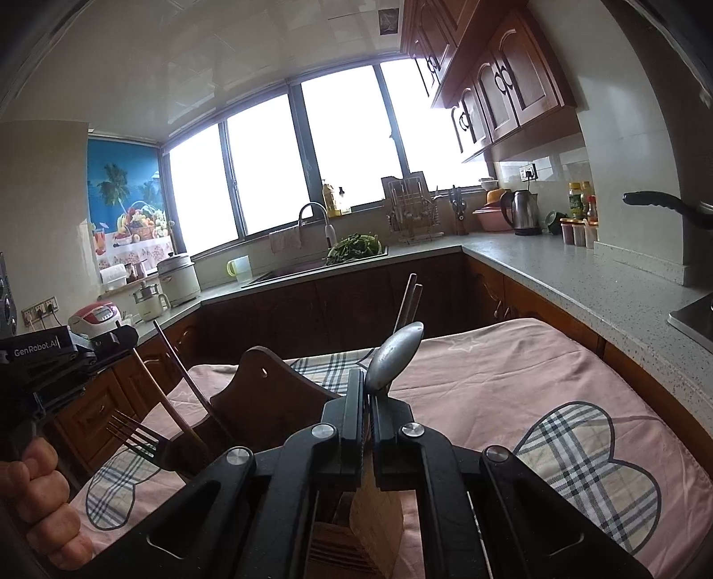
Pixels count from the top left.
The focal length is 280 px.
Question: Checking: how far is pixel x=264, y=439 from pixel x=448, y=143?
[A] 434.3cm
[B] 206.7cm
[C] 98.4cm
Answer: B

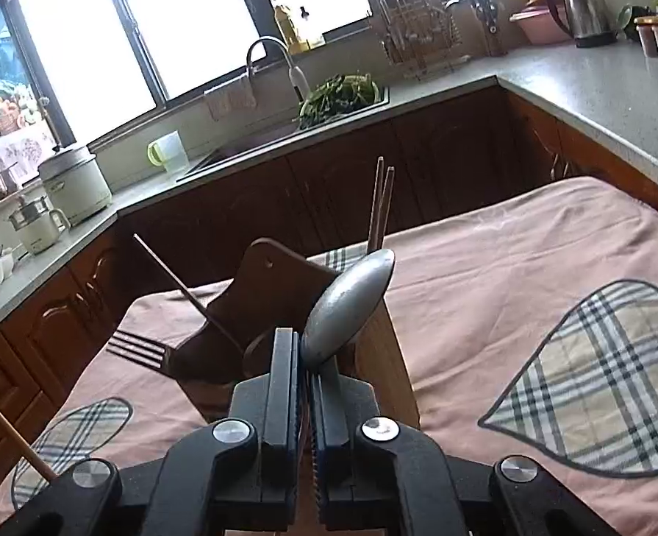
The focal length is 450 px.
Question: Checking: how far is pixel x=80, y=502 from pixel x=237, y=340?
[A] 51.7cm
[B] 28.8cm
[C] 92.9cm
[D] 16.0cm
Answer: B

